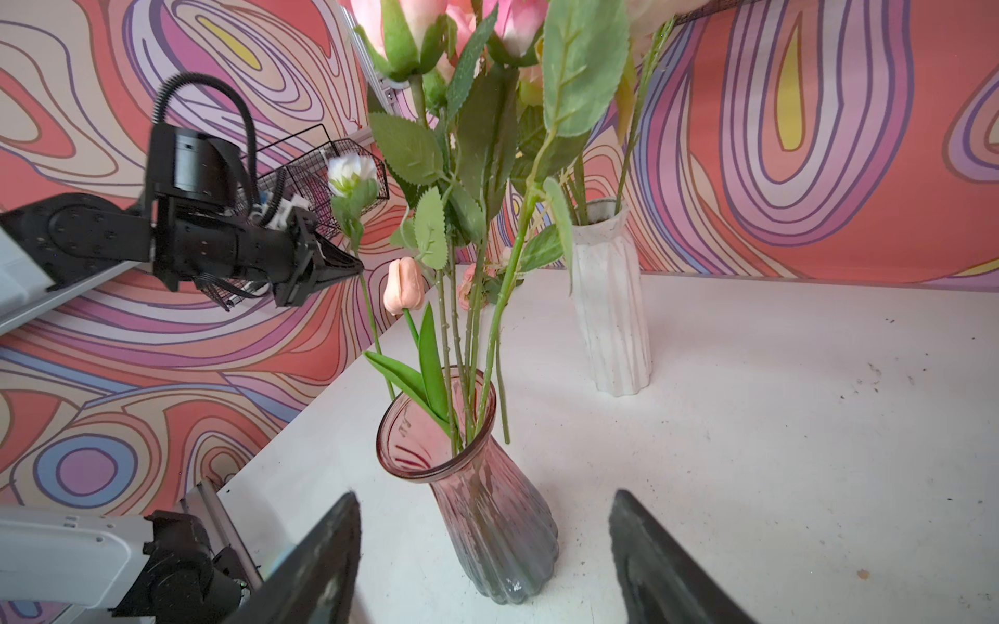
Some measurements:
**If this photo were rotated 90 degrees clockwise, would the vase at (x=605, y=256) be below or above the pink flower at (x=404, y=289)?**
below

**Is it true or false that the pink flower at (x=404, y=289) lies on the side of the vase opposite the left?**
false

